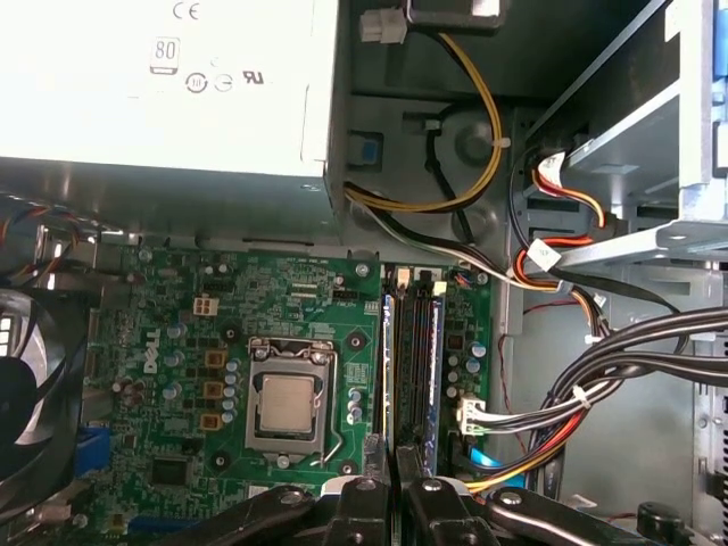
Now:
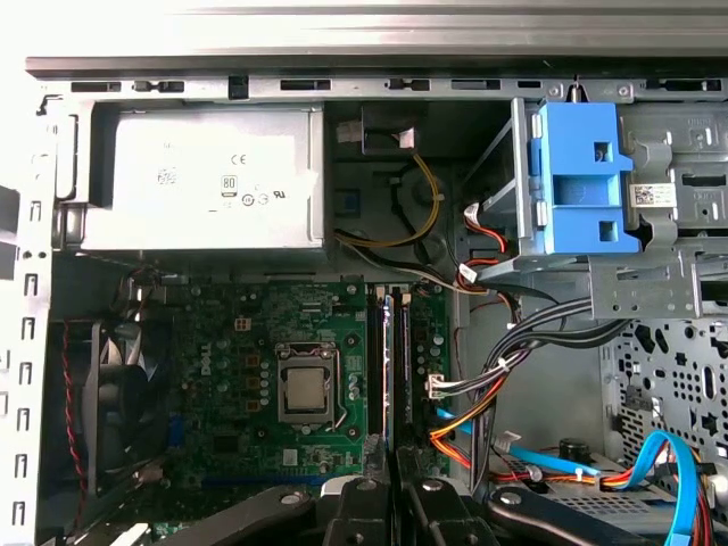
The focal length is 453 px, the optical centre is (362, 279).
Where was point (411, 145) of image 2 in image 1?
[493, 13]
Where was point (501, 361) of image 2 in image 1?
[577, 391]
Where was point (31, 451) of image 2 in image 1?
out of view
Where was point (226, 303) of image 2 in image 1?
[186, 275]
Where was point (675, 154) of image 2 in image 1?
out of view
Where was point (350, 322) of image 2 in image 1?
[357, 315]
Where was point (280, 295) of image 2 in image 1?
[261, 270]
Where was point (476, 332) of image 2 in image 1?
[528, 344]
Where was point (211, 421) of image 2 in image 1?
[151, 438]
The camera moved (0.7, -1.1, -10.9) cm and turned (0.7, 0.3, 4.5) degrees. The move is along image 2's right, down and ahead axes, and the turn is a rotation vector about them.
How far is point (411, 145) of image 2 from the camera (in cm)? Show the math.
In image 1: (493, 13)
Lens distortion: small
Without the rotation = (493, 13) rotated by (-0.7, -0.3, -4.5) degrees = (469, 11)
Shift in y = 11 - 145 = -134 px
Pixels from centre = 11 - 279 = -268 px
Depth = (focal length · move down - pixels from centre · move ahead) / shift = (453 · (-1.1) - (-268) · (-10.9)) / (-134) = (-498.3 - 2921.2) / (-134) = -3419.5 / (-134) = 25.5 cm
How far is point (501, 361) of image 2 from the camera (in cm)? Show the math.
In image 1: (577, 391)
Lens distortion: small
Without the rotation = (577, 391) rotated by (-0.7, -0.3, -4.5) degrees = (583, 379)
Shift in x = 583 - 501 = 82 px
Pixels from centre = 583 - 362 = 221 px
Depth = (focal length · move right - pixels from centre · move ahead) / shift = (453 · 0.7 - 221 · (-10.9)) / 82 = (317.1 - (-2408.9)) / 82 = 2726 / 82 = 33.2 cm
